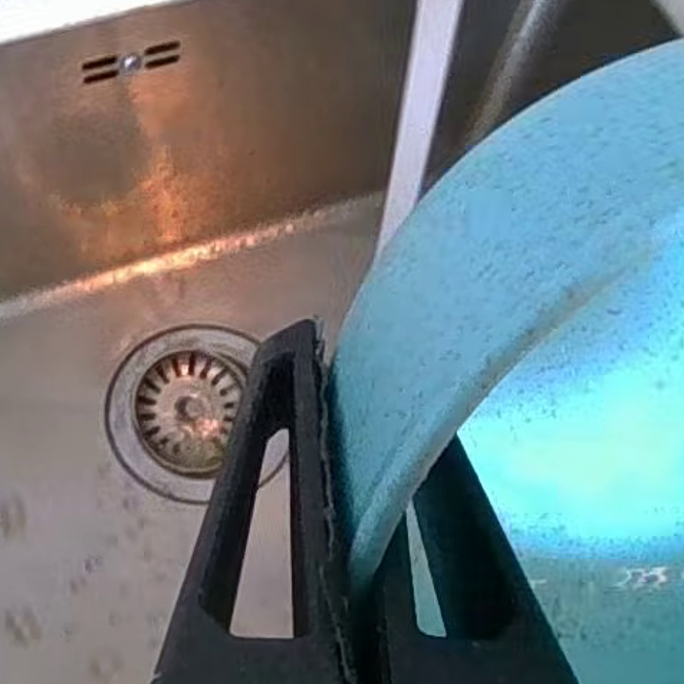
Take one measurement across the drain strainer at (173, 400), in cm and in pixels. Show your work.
True size ≈ 11.2 cm
Edges: (149, 486), (195, 325)
Size in the image = √((195 − 149)² + (486 − 325)²) = 167 px
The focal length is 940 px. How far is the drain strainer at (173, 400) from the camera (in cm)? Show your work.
Distance from the camera = focal length × true size ÷ size in the image = 940 × 11.2 ÷ 167 = 63.0 cm
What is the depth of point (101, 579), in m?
0.545
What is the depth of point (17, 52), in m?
0.438
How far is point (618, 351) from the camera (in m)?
0.160
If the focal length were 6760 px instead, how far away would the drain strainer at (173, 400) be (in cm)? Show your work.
Distance from the camera = focal length × true size ÷ size in the image = 6760 × 11.2 ÷ 167 = 453.4 cm
